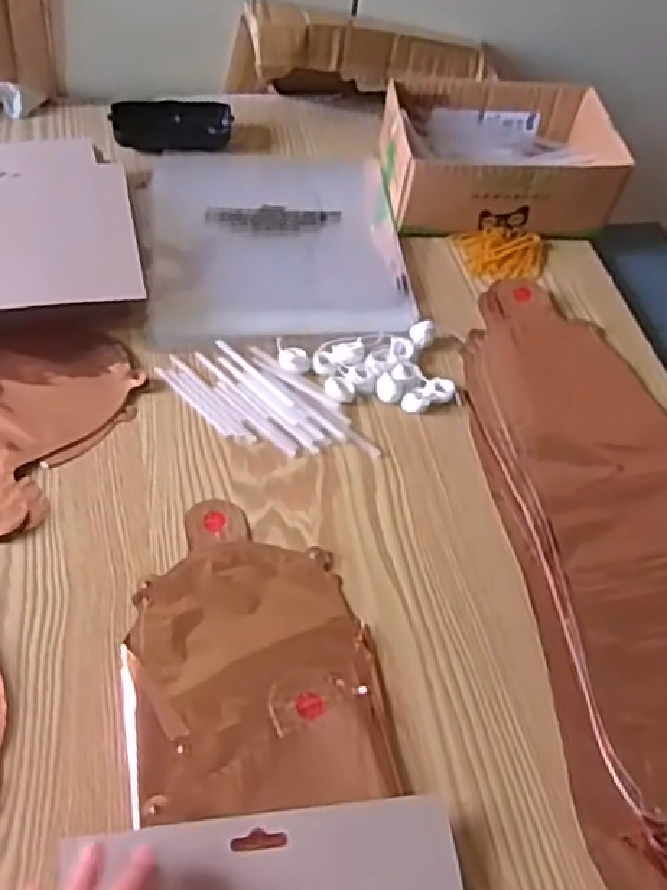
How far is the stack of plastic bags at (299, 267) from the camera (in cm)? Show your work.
Endpoints: (148, 255), (403, 255)
Real span ≈ 21.1 cm
Span in the image = 403 - 148 = 255 px
Focal length ≈ 820 px
Depth = focal length × real span / span in the image = 820 × 21.1 / 255 = 67.9 cm
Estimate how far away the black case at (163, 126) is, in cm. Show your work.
Endpoints: (111, 125), (234, 122)
Real span ≈ 11.2 cm
Span in the image = √((234 - 111)² + (125 - 122)²) = 123 px
Depth = focal length × real span / span in the image = 820 × 11.2 / 123 = 74.7 cm
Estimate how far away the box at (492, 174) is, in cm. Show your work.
Endpoints: (379, 158), (635, 164)
Real span ≈ 21.9 cm
Span in the image = √((635 - 379)² + (164 - 158)²) = 256 px
Depth = focal length × real span / span in the image = 820 × 21.9 / 256 = 70.1 cm
